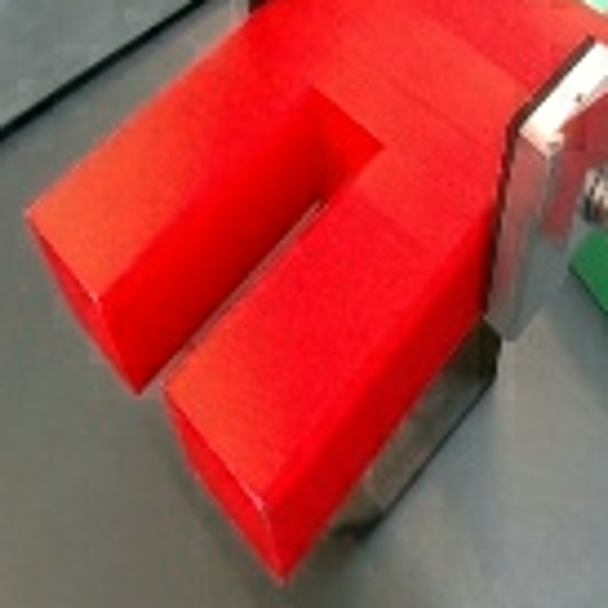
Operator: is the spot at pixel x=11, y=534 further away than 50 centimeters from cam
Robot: no
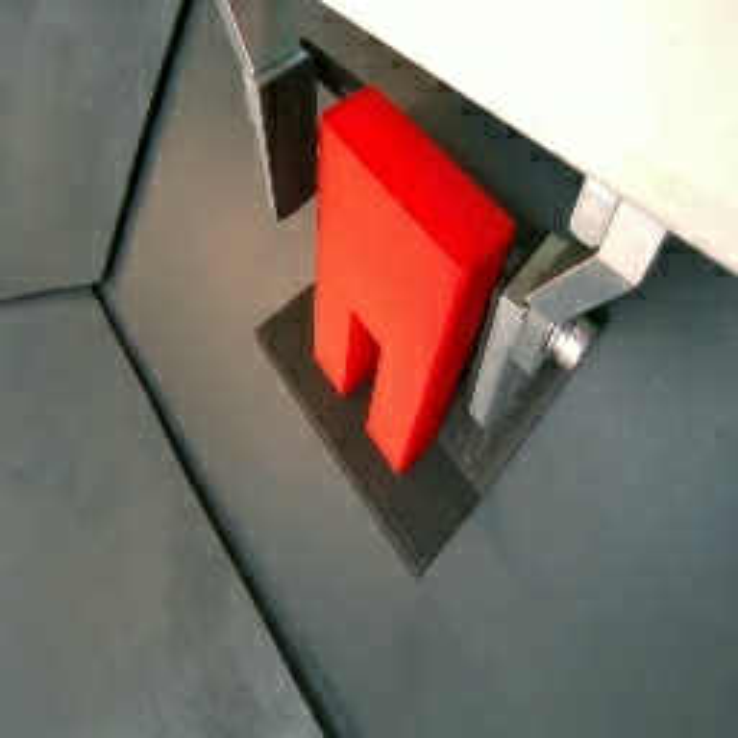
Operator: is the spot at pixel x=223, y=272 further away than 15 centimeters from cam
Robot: yes
